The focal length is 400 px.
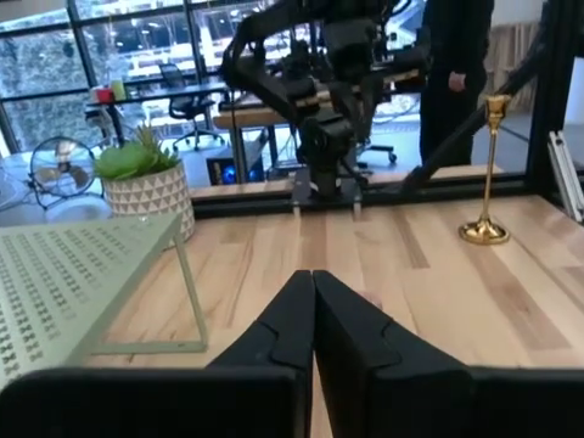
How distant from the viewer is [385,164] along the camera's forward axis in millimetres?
3474

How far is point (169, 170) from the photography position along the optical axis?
2.036ft

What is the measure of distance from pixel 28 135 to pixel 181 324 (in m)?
5.322

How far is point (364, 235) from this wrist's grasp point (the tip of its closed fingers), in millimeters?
527

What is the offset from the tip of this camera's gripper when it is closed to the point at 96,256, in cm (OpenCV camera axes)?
(-15.9, 0.9, 19.3)

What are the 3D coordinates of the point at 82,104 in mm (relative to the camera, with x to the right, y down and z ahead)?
(-2467, -1350, 4522)

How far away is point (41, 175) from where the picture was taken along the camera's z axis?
3554 mm

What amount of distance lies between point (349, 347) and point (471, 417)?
0.033 metres

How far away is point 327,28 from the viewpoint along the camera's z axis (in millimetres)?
504

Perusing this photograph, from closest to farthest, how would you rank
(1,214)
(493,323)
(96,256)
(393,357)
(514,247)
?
1. (393,357)
2. (96,256)
3. (493,323)
4. (514,247)
5. (1,214)

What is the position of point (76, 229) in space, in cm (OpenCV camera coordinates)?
(-20.1, 1.0, 35.8)

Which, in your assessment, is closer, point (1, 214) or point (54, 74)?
point (1, 214)

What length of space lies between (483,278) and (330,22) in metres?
0.386

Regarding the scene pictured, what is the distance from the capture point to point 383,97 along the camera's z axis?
568 millimetres

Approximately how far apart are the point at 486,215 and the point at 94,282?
533 millimetres

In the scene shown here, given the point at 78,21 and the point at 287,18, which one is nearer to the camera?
the point at 287,18

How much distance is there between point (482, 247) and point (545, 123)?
0.258 metres

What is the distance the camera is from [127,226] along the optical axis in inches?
13.83

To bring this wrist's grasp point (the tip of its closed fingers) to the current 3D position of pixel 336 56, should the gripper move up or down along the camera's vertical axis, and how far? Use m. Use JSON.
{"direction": "up", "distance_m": 0.229}

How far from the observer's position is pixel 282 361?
5.9 centimetres

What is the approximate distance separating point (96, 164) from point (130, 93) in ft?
13.966

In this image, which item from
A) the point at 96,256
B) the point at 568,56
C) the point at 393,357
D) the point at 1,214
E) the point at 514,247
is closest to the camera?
the point at 393,357

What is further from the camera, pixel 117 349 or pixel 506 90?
pixel 506 90

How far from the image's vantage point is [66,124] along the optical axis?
460.1cm

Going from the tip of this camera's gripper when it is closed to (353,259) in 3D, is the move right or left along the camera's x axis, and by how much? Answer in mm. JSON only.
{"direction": "right", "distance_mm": 80}

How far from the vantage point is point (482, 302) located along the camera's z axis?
17.48 inches

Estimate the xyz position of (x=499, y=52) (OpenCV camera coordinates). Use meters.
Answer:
(2.021, -1.622, 3.910)
